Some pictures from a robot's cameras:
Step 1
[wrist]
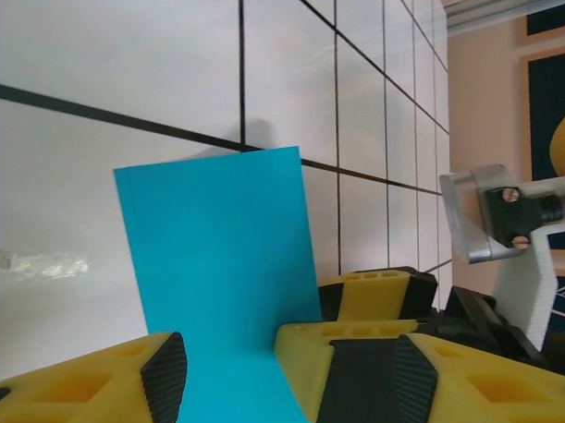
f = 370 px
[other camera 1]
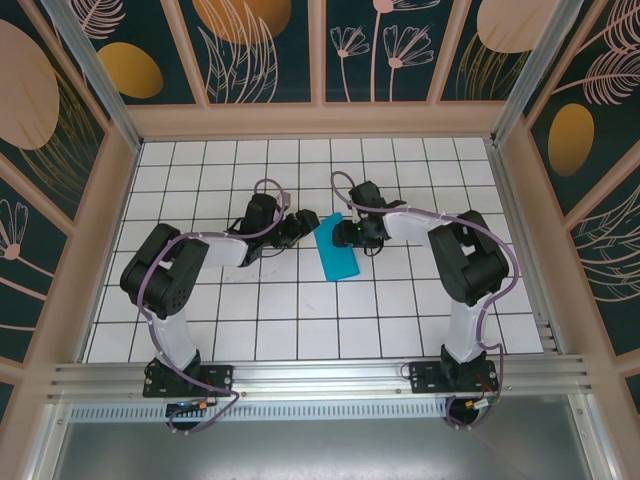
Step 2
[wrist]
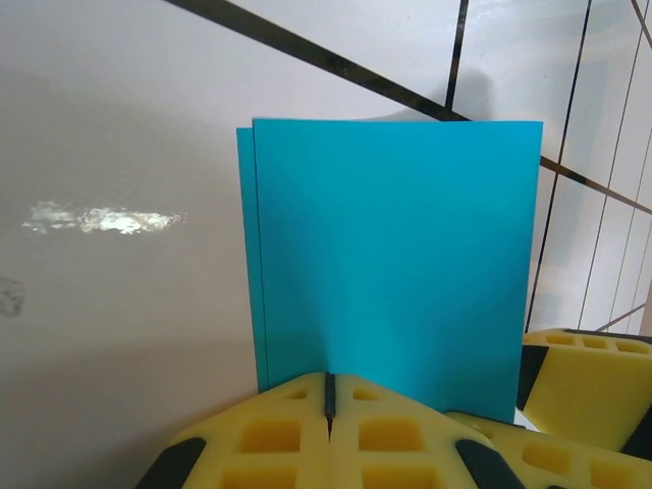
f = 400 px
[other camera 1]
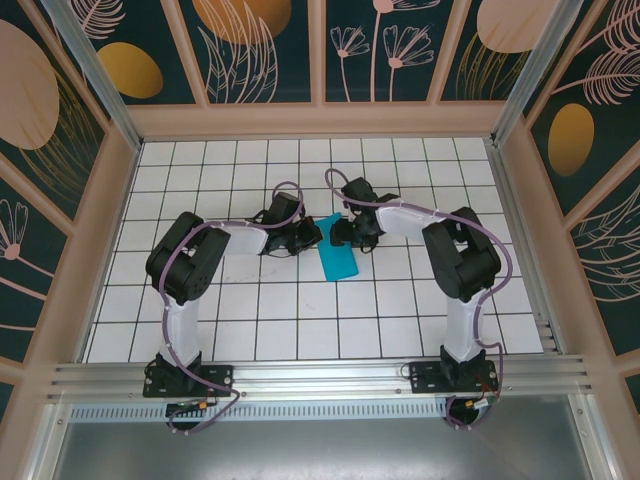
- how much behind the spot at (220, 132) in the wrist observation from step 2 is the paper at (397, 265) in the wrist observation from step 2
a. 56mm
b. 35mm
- b. 35mm
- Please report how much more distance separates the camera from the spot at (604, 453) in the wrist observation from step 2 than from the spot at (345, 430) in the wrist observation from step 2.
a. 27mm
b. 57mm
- a. 27mm
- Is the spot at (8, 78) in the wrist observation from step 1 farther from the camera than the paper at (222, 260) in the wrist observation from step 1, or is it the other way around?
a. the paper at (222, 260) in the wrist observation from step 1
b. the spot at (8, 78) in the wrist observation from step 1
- a. the paper at (222, 260) in the wrist observation from step 1
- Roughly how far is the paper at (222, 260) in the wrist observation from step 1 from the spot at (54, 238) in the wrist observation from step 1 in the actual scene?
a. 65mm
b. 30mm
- a. 65mm
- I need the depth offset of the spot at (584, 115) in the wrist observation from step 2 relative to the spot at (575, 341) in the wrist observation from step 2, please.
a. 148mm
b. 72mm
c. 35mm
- c. 35mm
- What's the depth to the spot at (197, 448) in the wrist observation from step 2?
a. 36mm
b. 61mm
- b. 61mm
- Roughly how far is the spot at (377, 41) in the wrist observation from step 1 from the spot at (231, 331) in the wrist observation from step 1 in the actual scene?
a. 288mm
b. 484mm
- a. 288mm
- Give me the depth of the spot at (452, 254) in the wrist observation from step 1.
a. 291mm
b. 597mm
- b. 597mm
